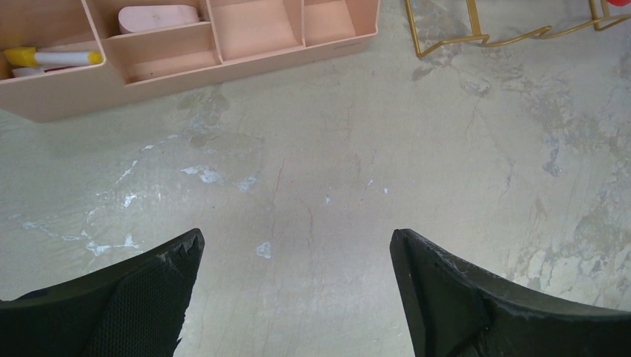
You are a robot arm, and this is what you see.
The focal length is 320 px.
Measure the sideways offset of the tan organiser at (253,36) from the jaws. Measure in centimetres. left: 6
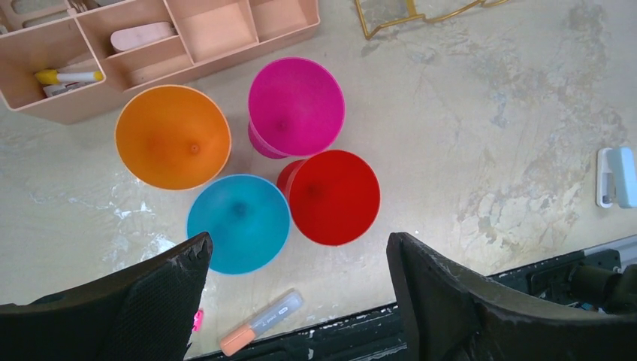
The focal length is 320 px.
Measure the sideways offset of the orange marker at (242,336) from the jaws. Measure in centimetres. left: 10
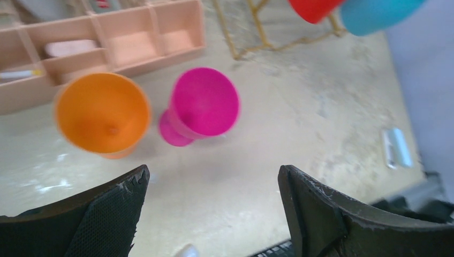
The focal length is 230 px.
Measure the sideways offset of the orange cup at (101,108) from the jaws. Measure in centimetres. left: 15
